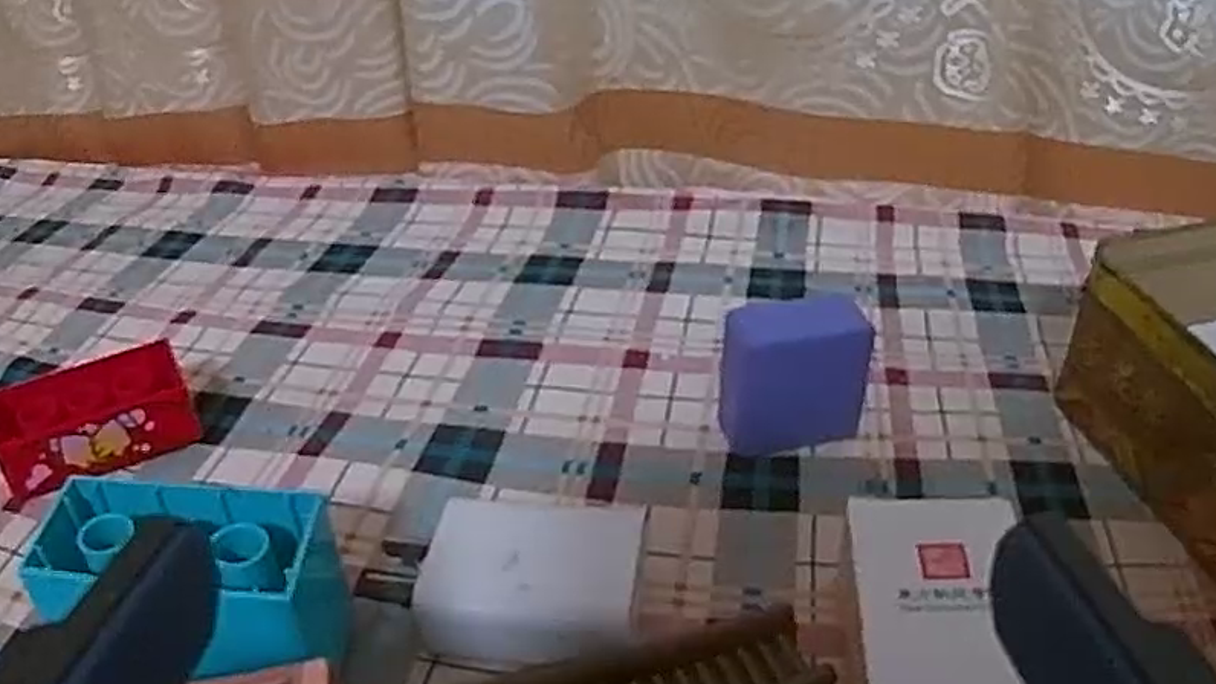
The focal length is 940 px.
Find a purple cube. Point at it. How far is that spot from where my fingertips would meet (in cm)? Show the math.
Where the fingertips would meet: pixel (600, 501), depth ≈ 13.1 cm
Purple cube: pixel (793, 361), depth ≈ 24.7 cm
Forward = object depth - fingertip depth = 24.7 - 13.1 = 11.6 cm
Right of the fingertips ≈ 5.2 cm
Down from the fingertips ≈ -0.7 cm
Total distance = √(forward² + right² + down²) = √(11.6² + 5.2² + (-0.7)²) = 12.7 cm
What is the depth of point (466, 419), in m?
0.27
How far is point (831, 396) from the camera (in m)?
0.25
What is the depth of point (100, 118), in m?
0.45
